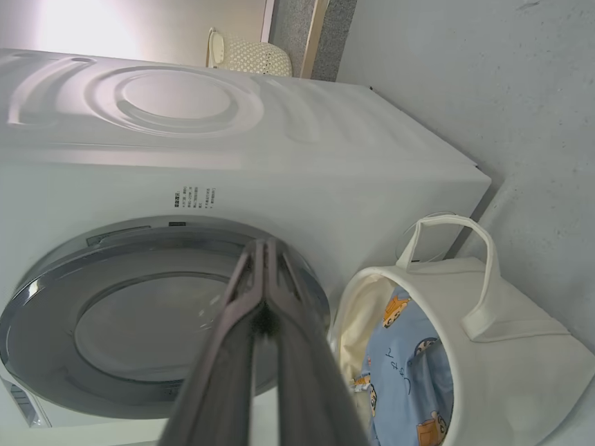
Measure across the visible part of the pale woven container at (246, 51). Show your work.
Physical size ≈ 24.6 cm
Opposite edges: (207, 47), (289, 57)
Apparent size = √((289 − 207)² + (57 − 47)²) = 83 px
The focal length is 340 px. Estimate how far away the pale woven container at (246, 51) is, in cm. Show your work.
Depth = focal length × physical size / apparent size = 340 × 24.6 / 83 = 100.8 cm
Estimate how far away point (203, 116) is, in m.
0.484
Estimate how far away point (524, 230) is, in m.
0.476
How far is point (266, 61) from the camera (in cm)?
101.6
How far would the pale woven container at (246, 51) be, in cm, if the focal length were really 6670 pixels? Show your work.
Depth = focal length × physical size / apparent size = 6670 × 24.6 / 83 = 1976.9 cm
